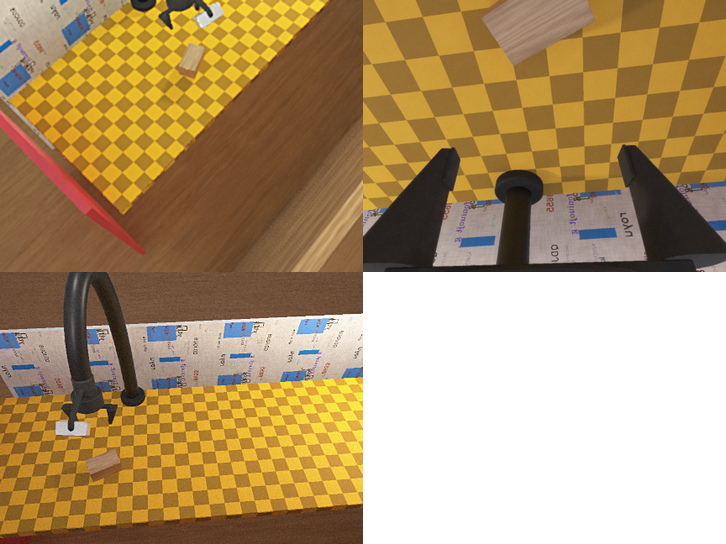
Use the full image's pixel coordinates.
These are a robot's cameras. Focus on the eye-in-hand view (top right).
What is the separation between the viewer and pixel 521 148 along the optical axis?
0.384 meters

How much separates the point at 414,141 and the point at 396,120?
4.5 centimetres

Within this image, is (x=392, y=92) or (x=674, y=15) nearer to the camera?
(x=674, y=15)

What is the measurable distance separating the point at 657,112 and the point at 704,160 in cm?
15.2

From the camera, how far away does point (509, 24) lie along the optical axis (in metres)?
0.219

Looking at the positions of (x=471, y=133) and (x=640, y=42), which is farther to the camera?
(x=471, y=133)

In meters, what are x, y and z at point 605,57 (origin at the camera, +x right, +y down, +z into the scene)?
(0.076, -0.096, 0.288)

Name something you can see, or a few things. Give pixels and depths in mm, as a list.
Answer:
- block [534,24]: 219 mm

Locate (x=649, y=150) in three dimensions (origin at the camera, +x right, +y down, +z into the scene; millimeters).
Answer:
(174, 24, 390)

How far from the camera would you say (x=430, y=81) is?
307mm

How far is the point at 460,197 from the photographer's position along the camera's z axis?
1.543 ft

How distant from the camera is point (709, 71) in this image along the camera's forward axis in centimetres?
30.0

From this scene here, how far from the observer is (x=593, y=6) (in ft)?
0.824

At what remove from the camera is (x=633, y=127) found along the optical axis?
14.08 inches

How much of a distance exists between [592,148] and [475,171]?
8.32 inches

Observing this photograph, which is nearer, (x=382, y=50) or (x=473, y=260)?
(x=382, y=50)

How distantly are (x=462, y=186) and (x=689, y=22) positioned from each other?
0.430 metres

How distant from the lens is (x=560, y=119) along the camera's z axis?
0.347 meters
